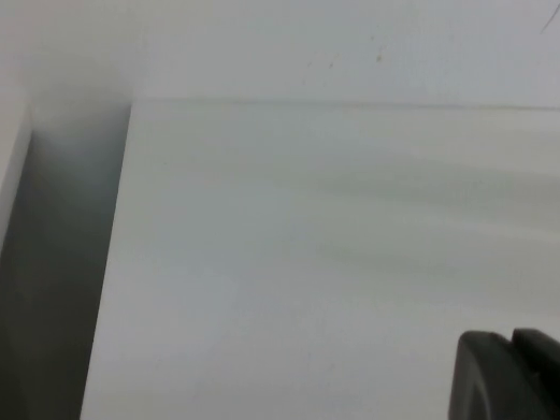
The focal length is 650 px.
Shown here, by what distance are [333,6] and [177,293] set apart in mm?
292

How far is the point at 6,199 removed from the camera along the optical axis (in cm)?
45.6

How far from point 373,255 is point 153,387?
0.566ft

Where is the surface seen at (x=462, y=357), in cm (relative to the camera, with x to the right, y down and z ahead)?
(3.0, 2.5, 11.0)

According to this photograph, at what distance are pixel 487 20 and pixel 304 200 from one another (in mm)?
243

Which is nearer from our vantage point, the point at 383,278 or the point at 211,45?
the point at 383,278

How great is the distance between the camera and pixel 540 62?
0.60m

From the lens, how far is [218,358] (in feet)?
1.12

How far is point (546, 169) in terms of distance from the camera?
54.1cm

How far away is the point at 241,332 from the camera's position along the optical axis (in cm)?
35.8

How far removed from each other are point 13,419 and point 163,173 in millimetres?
383

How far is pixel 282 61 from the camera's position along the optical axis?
566mm

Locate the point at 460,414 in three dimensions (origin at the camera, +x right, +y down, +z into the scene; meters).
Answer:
(0.030, 0.034, 0.110)

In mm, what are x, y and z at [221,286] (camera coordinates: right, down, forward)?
(-35, 46, 388)

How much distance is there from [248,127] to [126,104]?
0.11 meters

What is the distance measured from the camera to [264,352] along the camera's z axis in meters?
0.35

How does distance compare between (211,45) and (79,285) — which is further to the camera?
(79,285)

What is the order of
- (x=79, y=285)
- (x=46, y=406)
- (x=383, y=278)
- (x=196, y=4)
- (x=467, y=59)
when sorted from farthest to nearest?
(x=46, y=406)
(x=79, y=285)
(x=467, y=59)
(x=196, y=4)
(x=383, y=278)

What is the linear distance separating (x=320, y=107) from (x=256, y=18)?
10.4 cm

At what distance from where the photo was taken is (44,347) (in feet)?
2.41

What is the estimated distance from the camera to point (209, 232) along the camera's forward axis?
0.43 meters

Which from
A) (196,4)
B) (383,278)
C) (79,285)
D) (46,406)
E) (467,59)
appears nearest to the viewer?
(383,278)

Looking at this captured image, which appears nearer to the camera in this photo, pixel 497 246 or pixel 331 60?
pixel 497 246
